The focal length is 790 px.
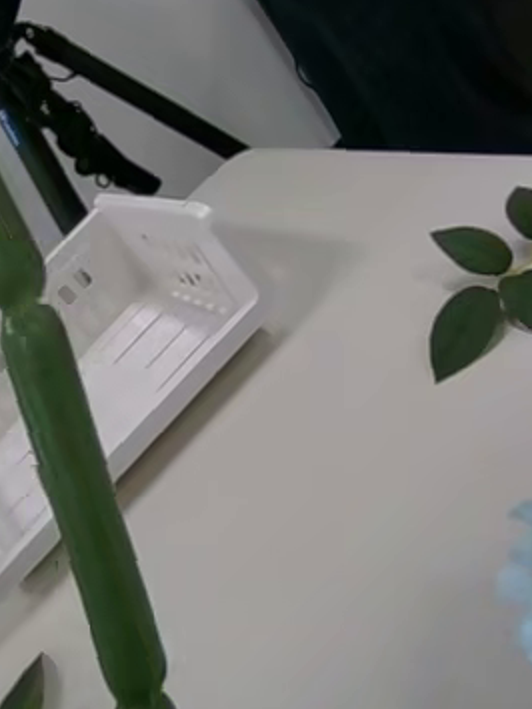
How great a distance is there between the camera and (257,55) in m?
2.430

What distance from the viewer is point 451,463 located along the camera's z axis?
478 millimetres

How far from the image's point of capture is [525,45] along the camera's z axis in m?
2.432

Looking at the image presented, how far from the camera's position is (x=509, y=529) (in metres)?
0.426

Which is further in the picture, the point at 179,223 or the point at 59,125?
the point at 59,125

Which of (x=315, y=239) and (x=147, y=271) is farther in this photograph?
(x=147, y=271)

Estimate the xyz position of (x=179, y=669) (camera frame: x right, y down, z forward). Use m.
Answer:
(-0.054, 0.195, 0.478)

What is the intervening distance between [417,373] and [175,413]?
20.1cm

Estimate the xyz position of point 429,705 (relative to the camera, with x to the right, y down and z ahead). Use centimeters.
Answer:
(7.7, 16.7, 38.0)

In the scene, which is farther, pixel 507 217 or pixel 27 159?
pixel 27 159

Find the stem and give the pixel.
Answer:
(7, 329)

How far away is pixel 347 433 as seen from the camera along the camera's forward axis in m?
0.547

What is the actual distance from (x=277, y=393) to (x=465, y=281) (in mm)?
162

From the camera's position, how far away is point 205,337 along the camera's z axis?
2.386 feet

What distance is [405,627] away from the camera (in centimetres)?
41.7

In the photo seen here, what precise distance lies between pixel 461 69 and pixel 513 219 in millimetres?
669

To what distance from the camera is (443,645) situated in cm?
39.8

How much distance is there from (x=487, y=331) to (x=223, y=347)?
21.5cm
